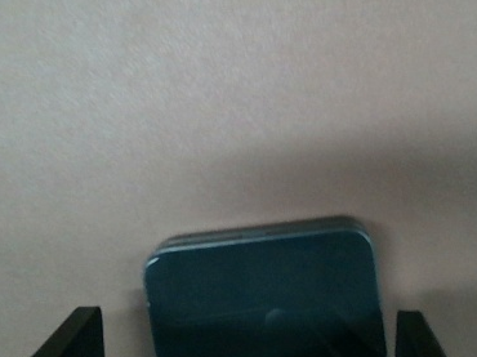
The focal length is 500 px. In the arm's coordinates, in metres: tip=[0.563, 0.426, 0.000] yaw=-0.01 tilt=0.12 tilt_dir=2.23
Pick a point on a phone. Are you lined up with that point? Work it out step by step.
Phone: pixel (264, 313)
Where the gripper would land: (254, 322)
Error right in the picture ~ 0.005 m
Error up in the picture ~ 0.005 m
Picture right, in the arm's axes = (cos(yaw), sin(yaw)) = (cos(-0.01), sin(-0.01)) = (1.000, -0.010)
Picture up, in the arm's axes = (-sin(yaw), cos(yaw)) = (0.010, 1.000)
Move = error right * picture right + error up * picture up = 0.005 * (1.000, -0.010) + 0.005 * (0.010, 1.000) = (0.005, 0.005) m
New position = tip + move = (0.563, 0.426) + (0.005, 0.005) = (0.568, 0.431) m
Length of the move = sqrt(0.005**2 + 0.005**2) = 0.007 m
Lined up (within 0.02 m)? 0.007 < 0.02, so yes
